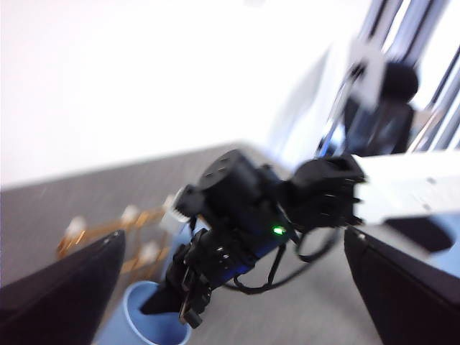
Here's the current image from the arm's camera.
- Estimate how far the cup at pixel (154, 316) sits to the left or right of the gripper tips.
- 0.100 metres left.
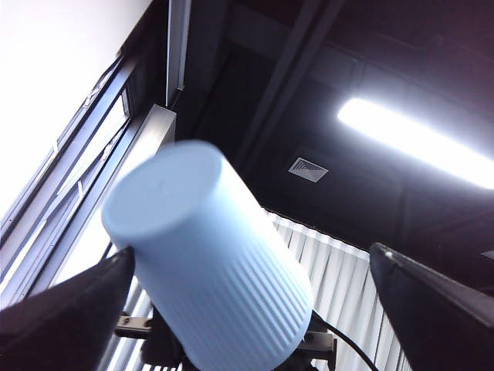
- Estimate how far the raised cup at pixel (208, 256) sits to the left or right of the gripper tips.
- 0.017 metres left.
